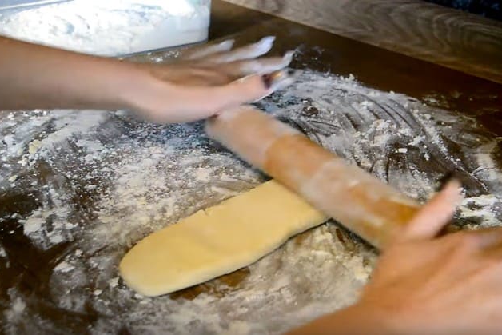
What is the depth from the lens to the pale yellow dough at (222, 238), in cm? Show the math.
Edges: (123, 281), (306, 202)
True size across the view ≈ 27.0 cm
Apparent size = √((306 − 123)² + (281 − 202)²) = 199 px
Focal length ≈ 650 px
Distance = focal length × true size / apparent size = 650 × 27.0 / 199 = 88.2 cm
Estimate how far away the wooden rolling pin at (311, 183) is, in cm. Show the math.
Edges: (222, 113), (399, 228)
True size across the view ≈ 30.9 cm
Apparent size = √((399 − 222)² + (228 − 113)²) = 211 px
Distance = focal length × true size / apparent size = 650 × 30.9 / 211 = 95.2 cm
